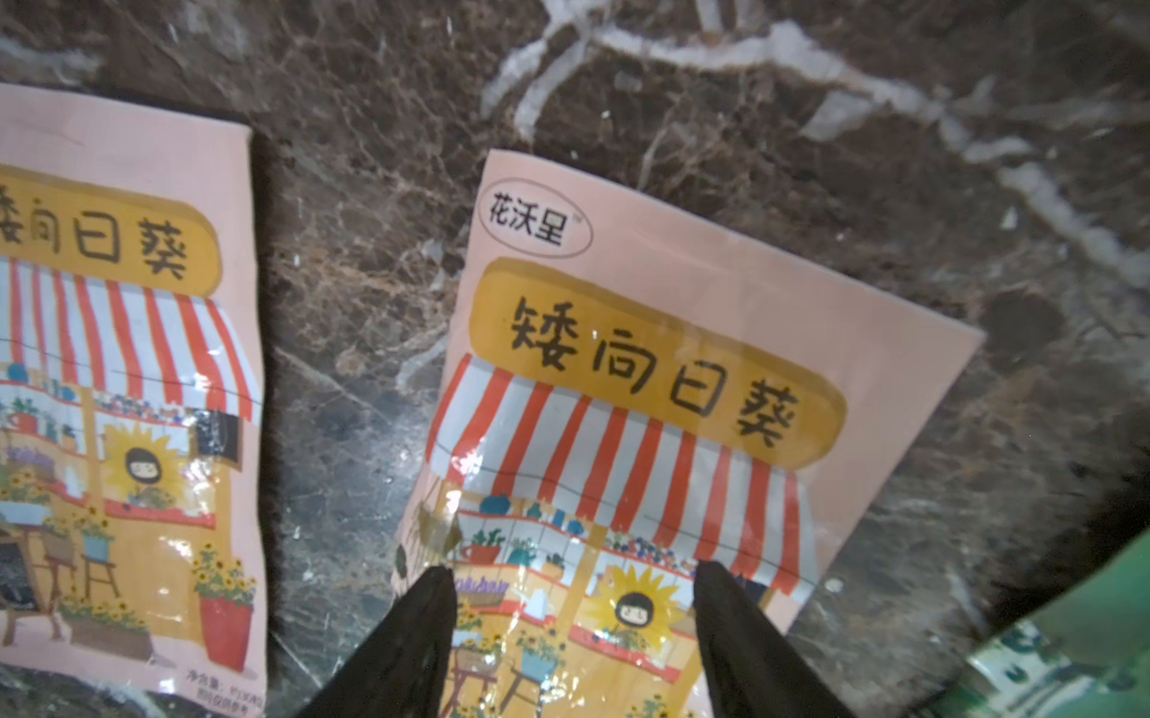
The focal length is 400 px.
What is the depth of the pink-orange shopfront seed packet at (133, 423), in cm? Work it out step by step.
Actual span ≈ 17.5 cm
Endpoints: (133, 105), (133, 685)
Span in the image = 685 - 105 = 580 px
Depth = focal length · actual span / span in the image = 400 · 17.5 / 580 = 12.1 cm
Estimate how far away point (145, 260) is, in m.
0.106
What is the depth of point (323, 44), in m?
0.092
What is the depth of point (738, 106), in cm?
8.5
